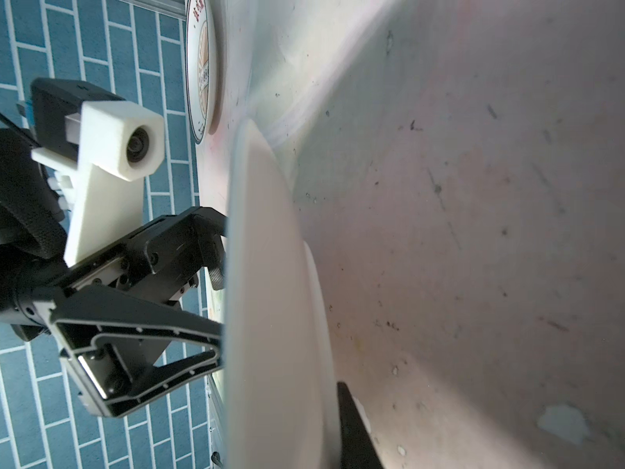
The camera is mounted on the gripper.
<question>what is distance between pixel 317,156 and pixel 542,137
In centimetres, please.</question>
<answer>10.9</answer>
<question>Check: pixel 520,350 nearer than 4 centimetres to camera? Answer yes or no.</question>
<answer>no</answer>
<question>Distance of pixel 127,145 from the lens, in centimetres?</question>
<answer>13.0</answer>
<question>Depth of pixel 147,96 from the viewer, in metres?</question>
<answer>0.527</answer>
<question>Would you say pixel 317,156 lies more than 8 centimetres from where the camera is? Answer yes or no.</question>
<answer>yes</answer>
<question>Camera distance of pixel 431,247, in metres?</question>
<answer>0.102</answer>
